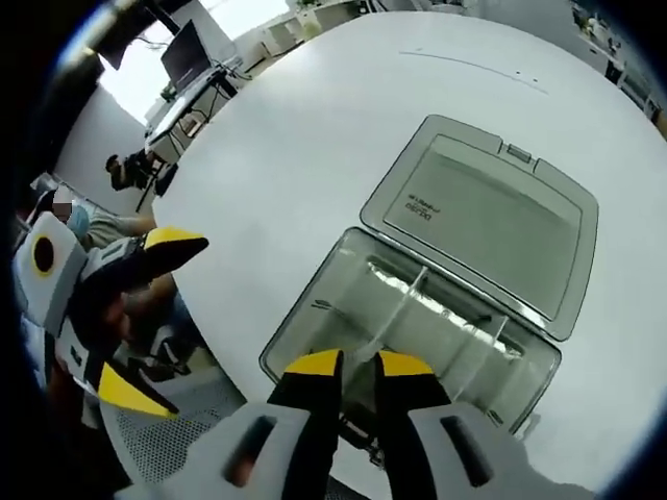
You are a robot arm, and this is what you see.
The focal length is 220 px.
**Question:** Estimate the camera's range to the surface at (299, 124).
**Answer:** 275 millimeters

**Question:** If you measured from the camera, how much farther would the surface at (218, 299) be than the surface at (486, 205)?
**Answer:** 97 millimeters

**Question:** From the camera, how far is the surface at (420, 258)?
**Answer:** 117 millimeters

**Question:** Find which of the surface at (283, 223) and the surface at (267, 125) lies farther from the camera.
**Answer:** The surface at (267, 125)

**Question:** In this picture, how far from the camera is the surface at (245, 299)?
**Answer:** 206 millimeters

